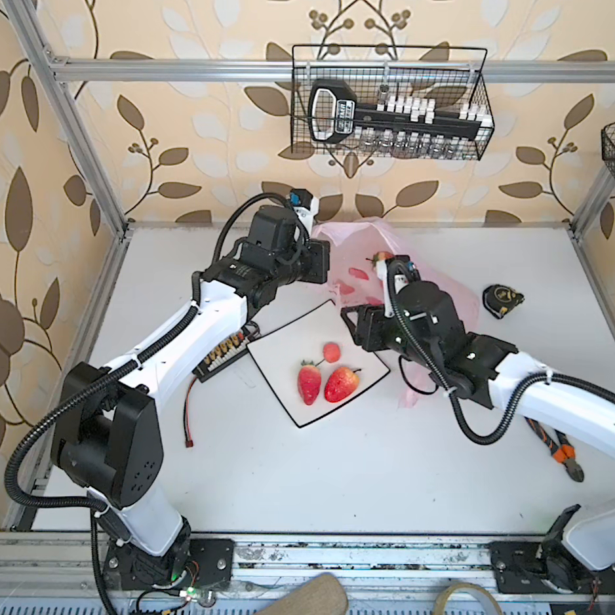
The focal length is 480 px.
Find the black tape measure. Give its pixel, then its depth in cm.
(499, 299), 104.5 cm
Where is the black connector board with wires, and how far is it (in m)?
(235, 348), 0.997 m
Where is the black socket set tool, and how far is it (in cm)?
(335, 111), 85.6 cm
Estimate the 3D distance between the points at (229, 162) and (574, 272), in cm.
85.2
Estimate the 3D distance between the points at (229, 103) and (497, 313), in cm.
72.7
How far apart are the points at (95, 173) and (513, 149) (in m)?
0.969
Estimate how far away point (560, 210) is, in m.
1.232
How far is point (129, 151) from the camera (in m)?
1.104
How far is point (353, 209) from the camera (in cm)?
123.3
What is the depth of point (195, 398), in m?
0.943
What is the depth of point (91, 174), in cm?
113.5
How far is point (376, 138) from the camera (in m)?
0.900
